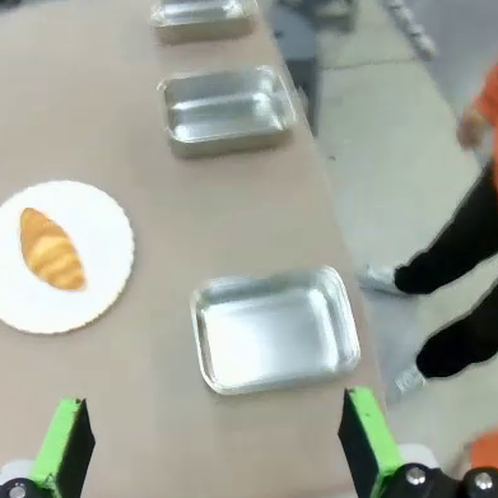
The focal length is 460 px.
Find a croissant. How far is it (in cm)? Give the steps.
Position in the image: (47, 250)
Edges: (26, 262), (70, 239)
Apparent size = √((70 - 26)² + (262 - 239)²) = 50 px
Actual size ≈ 6.5 cm
Depth = focal length · actual size / apparent size = 460 · 6.5 / 50 = 59.8 cm
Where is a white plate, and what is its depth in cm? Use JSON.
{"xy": [22, 301], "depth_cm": 58.1}
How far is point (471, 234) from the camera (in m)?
0.978
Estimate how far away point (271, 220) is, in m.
0.622
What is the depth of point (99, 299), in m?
0.576
